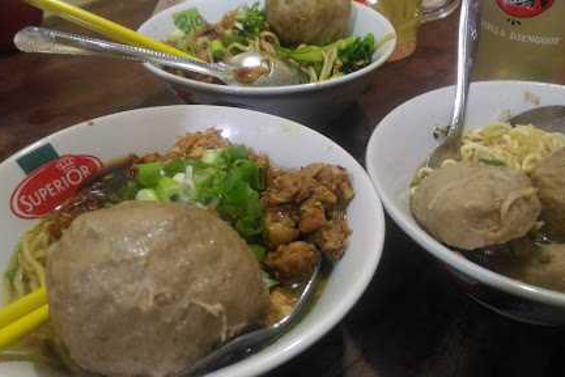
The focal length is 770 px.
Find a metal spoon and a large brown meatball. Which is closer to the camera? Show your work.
Metal spoon: at (226, 73), depth: about 46.9 cm
Large brown meatball: at (475, 204), depth: about 33.9 cm
Compare the depths: 33.9 < 46.9
Closer: large brown meatball
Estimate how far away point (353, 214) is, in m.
0.36
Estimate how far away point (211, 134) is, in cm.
40.3
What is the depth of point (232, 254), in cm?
30.3
